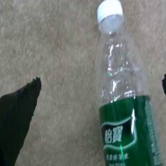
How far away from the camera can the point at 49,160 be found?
19.6cm

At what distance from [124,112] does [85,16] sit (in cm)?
12.2

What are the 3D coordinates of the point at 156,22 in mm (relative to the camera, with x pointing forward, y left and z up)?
(197, -98, 61)

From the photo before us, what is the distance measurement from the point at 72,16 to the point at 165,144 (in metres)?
0.175

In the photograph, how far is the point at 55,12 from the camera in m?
0.218

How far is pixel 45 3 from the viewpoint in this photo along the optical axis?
222 mm

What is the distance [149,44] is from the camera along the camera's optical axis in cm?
19.5

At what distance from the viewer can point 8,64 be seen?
0.719ft

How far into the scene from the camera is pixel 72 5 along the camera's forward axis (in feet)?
0.710

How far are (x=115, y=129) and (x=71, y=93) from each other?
0.267 feet

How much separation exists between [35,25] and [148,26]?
0.157 metres

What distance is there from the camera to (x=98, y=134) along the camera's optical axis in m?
0.191

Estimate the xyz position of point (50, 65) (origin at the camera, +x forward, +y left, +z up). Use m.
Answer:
(0.211, 0.044, 0.018)

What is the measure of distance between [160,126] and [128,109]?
0.075m

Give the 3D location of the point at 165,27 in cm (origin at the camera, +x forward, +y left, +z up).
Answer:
(19.4, -10.9, 5.6)

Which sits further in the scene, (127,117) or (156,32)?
(156,32)

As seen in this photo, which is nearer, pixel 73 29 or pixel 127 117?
pixel 127 117

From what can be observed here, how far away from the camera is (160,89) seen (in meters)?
0.187

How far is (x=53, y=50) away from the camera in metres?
0.213

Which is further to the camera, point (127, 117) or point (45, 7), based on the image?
point (45, 7)

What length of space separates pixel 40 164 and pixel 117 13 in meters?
0.169
